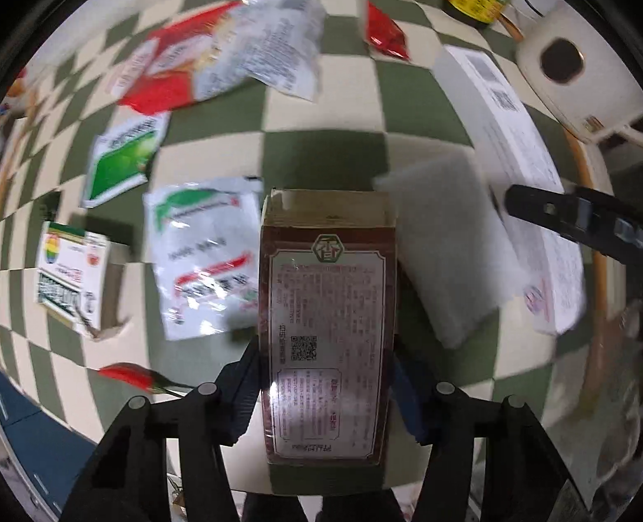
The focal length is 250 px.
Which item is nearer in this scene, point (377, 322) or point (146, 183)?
point (377, 322)

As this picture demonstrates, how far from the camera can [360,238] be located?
107 mm

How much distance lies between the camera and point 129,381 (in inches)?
4.80

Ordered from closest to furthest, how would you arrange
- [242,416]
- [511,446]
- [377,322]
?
[511,446]
[242,416]
[377,322]

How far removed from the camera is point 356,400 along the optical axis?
0.10 m

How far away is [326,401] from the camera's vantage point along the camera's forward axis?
0.325 ft

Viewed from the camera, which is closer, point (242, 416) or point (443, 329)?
point (242, 416)

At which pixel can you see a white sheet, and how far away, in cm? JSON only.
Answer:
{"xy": [442, 245], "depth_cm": 13.9}

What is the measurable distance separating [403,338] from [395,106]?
0.514 ft

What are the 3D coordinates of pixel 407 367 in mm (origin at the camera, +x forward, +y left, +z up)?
(88, -33, -41)

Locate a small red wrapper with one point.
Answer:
(385, 31)

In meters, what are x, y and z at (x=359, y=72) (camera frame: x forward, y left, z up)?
(0.155, -0.028, 0.148)

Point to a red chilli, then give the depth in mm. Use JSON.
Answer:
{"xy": [133, 374], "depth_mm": 125}

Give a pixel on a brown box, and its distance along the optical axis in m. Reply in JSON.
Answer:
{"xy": [327, 323], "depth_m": 0.103}

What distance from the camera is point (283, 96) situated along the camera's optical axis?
152 mm

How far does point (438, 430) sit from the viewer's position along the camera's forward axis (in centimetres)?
5.8

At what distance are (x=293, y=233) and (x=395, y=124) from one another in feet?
0.36

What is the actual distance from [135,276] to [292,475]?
0.17m

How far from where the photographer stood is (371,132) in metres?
0.15

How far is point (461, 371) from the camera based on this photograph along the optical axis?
133 millimetres

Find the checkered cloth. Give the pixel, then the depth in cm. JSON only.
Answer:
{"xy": [323, 113], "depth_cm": 15.0}

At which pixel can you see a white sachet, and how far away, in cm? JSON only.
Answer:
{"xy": [203, 252], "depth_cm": 13.3}

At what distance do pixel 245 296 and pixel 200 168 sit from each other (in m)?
0.09
